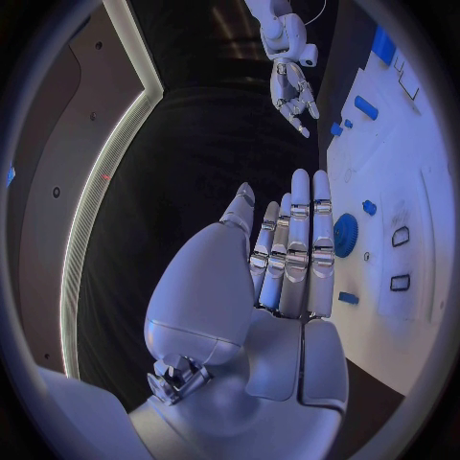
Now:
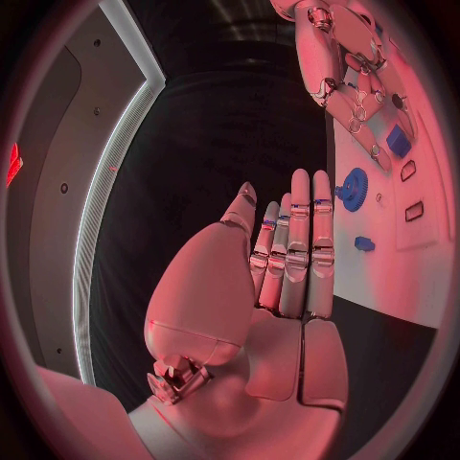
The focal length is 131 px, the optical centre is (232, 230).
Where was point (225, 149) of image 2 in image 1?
[218, 170]
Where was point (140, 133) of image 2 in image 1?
[135, 143]
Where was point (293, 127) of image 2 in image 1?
[287, 151]
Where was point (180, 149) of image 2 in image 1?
[173, 164]
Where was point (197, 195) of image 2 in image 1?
[188, 215]
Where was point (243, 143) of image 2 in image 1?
[236, 164]
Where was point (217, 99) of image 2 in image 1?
[212, 116]
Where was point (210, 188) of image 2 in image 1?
[201, 208]
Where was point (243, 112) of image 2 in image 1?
[238, 132]
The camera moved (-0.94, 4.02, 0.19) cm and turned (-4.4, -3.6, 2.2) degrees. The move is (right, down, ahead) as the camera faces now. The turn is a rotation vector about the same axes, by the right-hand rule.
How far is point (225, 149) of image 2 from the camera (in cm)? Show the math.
Same point in image 1: (218, 170)
Lens distortion: too large to triangulate
Estimated depth ≈ 68.0 cm
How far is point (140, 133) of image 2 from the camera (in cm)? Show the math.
Same point in image 1: (135, 143)
Lens distortion: too large to triangulate
Estimated depth ≈ 90.5 cm
